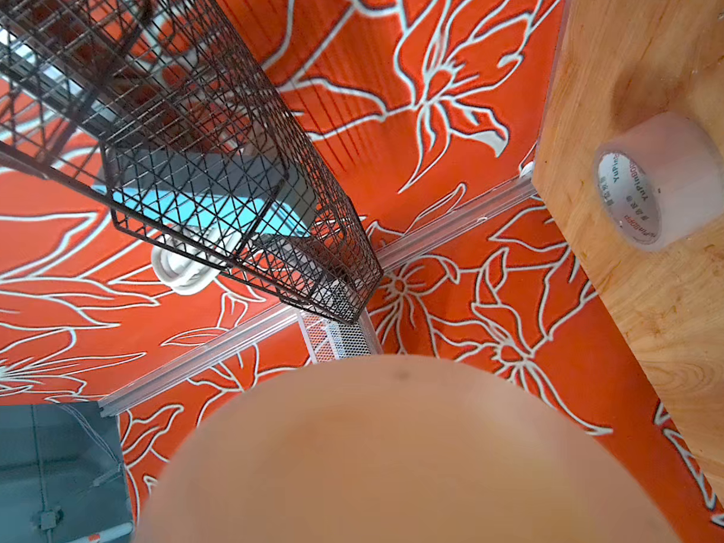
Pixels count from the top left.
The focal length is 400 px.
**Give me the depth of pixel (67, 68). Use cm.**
About 26.7 cm from the camera.

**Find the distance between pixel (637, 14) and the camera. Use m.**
It's 0.295 m away.

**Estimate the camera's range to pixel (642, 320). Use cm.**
Close to 48.3 cm.

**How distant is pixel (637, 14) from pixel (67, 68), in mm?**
They're about 395 mm apart.

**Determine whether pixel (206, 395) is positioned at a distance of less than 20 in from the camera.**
No

